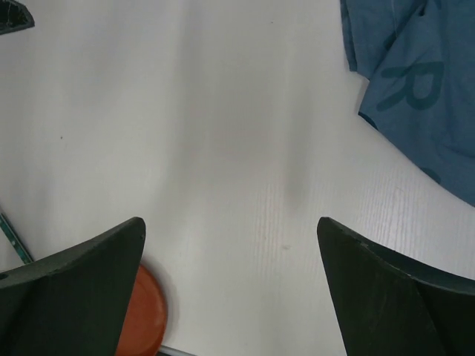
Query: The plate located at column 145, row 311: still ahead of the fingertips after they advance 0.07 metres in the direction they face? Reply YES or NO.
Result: NO
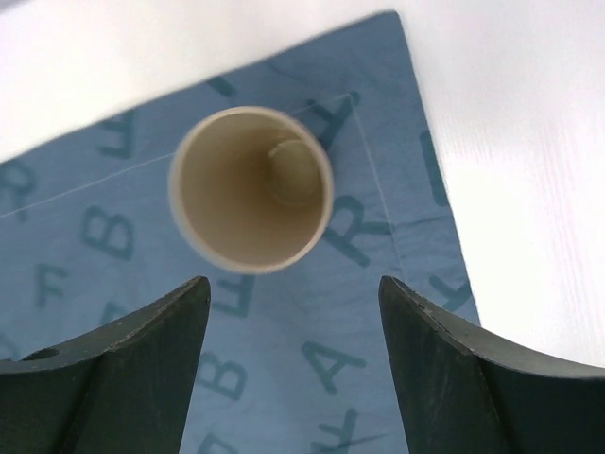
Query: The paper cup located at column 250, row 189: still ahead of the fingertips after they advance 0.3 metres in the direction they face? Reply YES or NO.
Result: NO
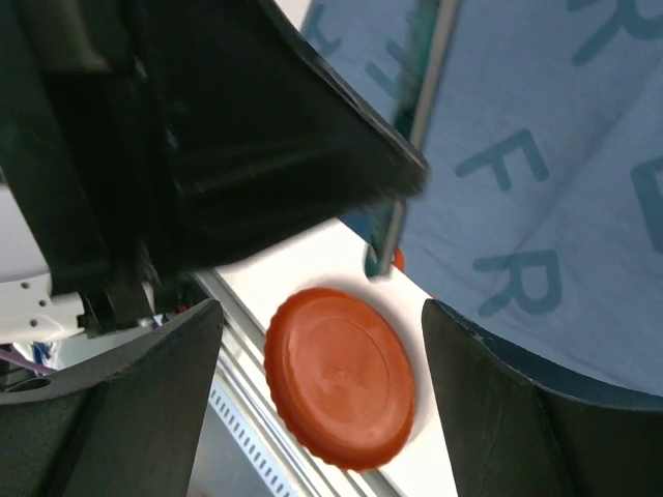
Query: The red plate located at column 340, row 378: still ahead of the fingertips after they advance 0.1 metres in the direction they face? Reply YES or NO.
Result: NO
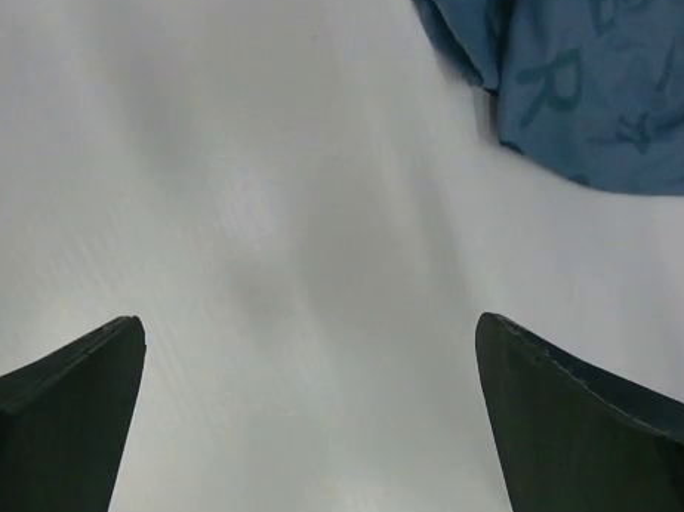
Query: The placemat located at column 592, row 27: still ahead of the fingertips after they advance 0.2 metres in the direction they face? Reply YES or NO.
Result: YES
